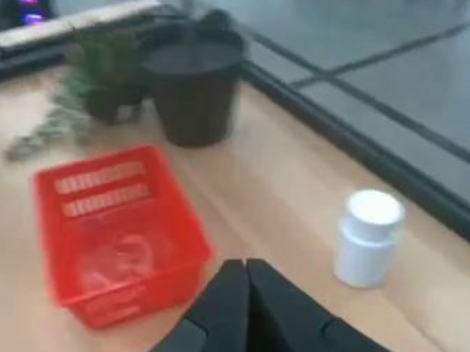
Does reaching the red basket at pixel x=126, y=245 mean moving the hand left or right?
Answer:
left
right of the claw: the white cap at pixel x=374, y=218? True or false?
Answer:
true
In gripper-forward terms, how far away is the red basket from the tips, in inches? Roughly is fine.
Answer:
11
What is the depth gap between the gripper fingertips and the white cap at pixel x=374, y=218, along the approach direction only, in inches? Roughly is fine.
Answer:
8
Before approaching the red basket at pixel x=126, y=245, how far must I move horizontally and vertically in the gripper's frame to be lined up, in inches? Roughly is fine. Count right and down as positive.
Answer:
(-3, 5)
